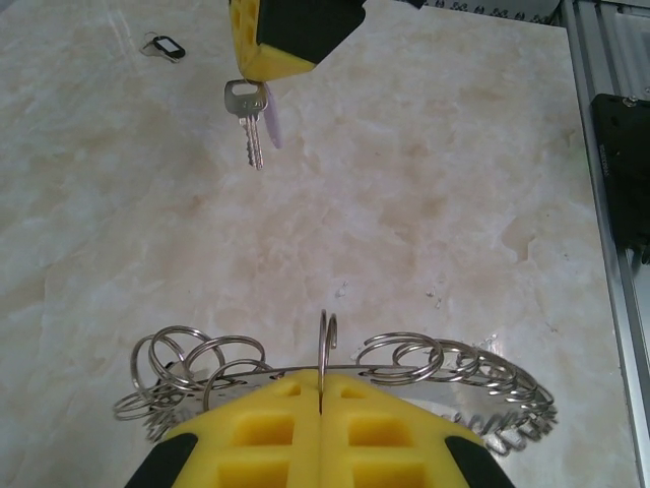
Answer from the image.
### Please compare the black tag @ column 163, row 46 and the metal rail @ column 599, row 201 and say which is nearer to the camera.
The metal rail

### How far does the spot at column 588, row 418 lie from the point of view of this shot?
0.275 meters

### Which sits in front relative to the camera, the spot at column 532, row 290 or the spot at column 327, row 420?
The spot at column 327, row 420

